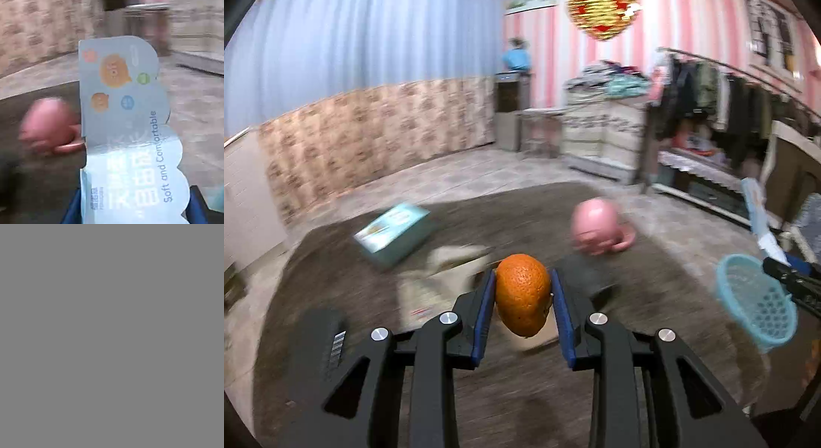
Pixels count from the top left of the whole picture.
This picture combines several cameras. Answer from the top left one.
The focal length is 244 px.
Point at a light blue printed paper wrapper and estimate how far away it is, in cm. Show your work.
Pixel: (132, 168)
Endpoints: (85, 163), (180, 162)
Apparent size = sqrt((180 - 85)^2 + (163 - 162)^2) = 95 px
Actual size ≈ 5.1 cm
Depth = focal length * actual size / apparent size = 244 * 5.1 / 95 = 13.1 cm
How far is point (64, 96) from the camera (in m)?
0.518
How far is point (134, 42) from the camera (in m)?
0.152
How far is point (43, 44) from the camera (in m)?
2.589
